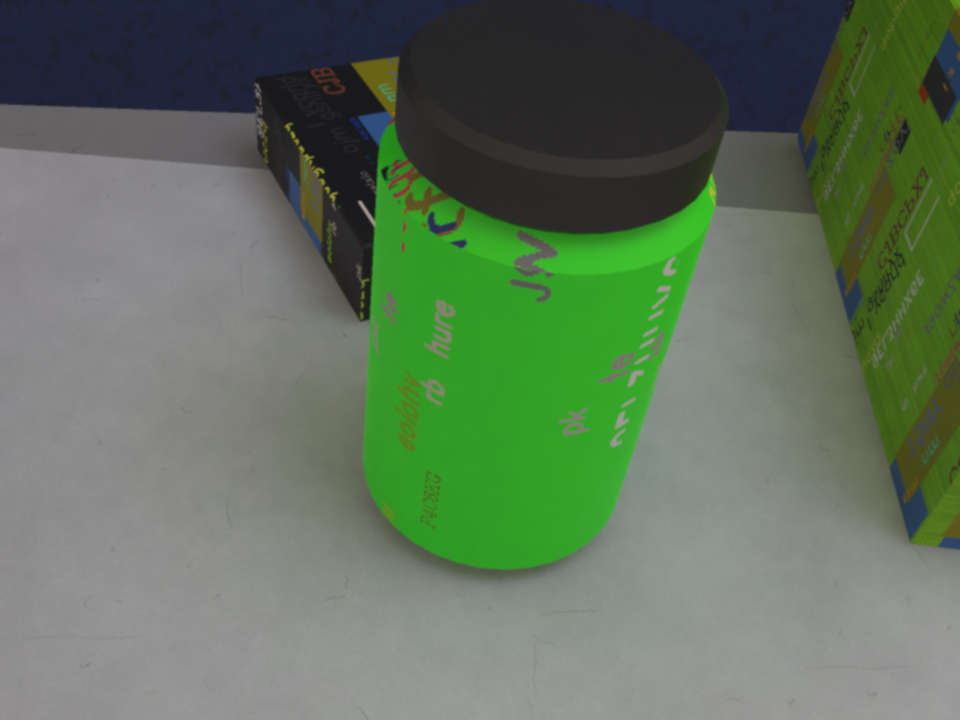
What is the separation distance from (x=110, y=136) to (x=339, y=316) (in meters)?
0.118

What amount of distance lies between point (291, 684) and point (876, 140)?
0.765ft

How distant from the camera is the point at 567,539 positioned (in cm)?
23.6

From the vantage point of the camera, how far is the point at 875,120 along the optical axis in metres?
0.321

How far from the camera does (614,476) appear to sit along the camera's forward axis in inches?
9.08

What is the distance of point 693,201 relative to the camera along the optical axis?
0.182 m

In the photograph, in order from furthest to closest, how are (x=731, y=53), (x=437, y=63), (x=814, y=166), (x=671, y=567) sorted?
(x=731, y=53)
(x=814, y=166)
(x=671, y=567)
(x=437, y=63)

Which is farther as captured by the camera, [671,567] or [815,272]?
[815,272]

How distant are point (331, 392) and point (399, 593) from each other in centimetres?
6.5

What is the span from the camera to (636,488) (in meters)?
0.266

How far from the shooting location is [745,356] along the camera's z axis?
0.307m

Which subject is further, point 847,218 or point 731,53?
point 731,53

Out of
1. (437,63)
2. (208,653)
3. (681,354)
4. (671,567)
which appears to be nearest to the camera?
(437,63)

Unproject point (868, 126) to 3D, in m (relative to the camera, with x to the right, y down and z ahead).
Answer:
(0.122, -0.073, 0.326)

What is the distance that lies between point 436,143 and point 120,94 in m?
0.518

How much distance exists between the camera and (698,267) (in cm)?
33.4

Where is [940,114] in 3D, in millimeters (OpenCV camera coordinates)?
(123, -65, 276)

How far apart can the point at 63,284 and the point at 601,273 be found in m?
0.184

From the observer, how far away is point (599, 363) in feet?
0.634

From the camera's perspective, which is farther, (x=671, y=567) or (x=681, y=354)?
(x=681, y=354)

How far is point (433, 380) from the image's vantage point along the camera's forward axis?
0.661ft

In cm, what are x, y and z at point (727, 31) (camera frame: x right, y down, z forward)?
(15.4, -20.4, 64.4)

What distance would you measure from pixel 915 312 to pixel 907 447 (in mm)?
36
